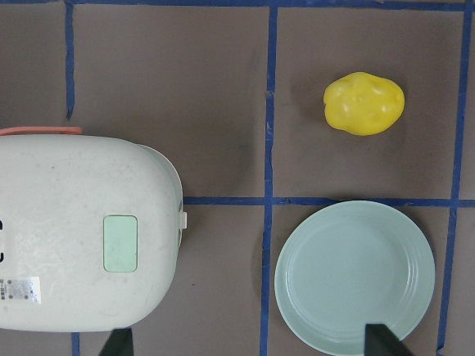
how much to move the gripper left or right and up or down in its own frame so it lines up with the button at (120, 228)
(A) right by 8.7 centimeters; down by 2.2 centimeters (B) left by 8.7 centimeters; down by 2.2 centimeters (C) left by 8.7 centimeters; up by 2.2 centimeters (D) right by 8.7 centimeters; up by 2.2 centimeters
C
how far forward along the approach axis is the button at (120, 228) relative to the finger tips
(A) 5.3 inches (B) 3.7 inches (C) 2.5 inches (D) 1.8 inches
A
